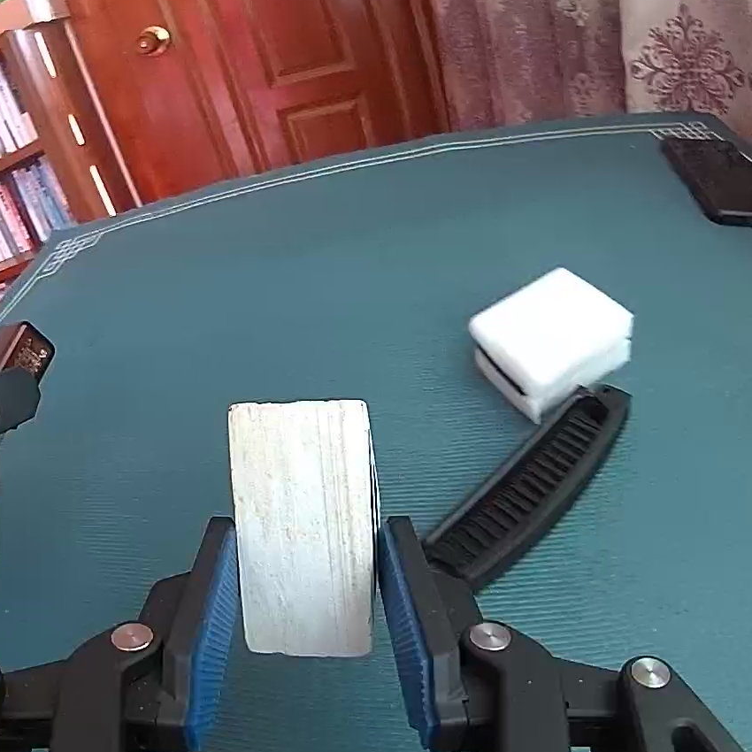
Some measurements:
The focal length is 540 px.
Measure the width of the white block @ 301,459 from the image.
Somewhere near 3.0 centimeters.
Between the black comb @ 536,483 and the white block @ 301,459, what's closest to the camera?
The closer one is the white block.
